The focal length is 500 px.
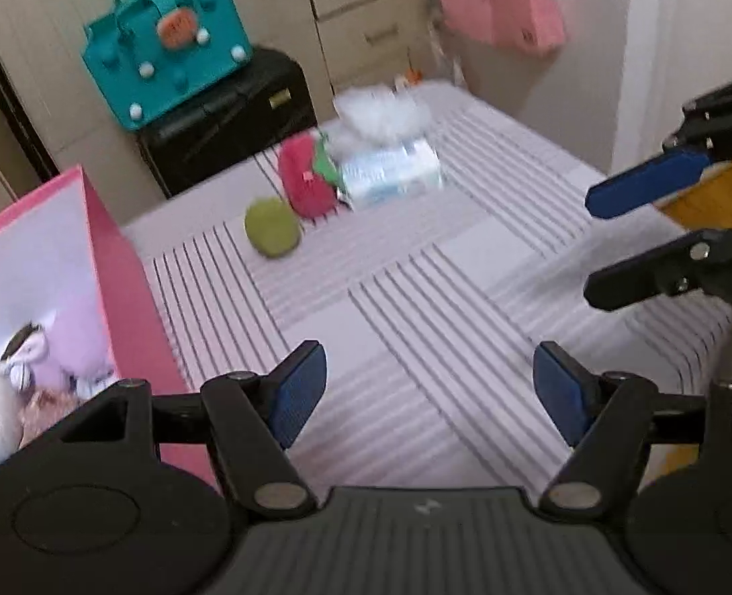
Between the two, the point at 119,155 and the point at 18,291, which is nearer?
the point at 18,291

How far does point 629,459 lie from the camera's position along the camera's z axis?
69 millimetres

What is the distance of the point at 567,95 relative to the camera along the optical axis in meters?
0.954

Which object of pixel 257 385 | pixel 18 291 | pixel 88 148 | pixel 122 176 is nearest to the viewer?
pixel 257 385

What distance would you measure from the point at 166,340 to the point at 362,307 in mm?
147

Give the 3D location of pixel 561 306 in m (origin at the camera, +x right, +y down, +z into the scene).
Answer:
(0.125, 0.008, 0.306)

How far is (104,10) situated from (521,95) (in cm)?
96.8

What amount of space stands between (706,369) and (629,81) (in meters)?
0.750

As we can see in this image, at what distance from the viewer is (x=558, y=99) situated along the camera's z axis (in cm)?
98.3

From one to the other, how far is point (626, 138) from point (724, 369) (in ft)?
2.555

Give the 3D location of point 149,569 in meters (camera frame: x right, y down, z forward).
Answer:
(-0.025, 0.031, 0.046)

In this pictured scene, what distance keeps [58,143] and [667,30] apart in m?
1.277

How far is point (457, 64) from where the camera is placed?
118.9cm

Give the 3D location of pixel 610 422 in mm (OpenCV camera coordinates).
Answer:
(43, 24, 82)

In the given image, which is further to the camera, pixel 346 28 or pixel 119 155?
pixel 346 28

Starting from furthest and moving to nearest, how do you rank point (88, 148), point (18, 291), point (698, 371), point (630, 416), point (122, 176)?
point (122, 176) > point (88, 148) > point (18, 291) > point (698, 371) > point (630, 416)

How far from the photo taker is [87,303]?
342 mm

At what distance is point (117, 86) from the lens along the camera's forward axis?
763 millimetres

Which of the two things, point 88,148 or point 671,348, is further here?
point 88,148

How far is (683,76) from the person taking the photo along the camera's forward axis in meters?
0.840

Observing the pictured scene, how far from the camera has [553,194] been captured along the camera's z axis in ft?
1.215

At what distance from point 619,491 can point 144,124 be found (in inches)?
38.47

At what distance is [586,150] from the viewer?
0.998 metres
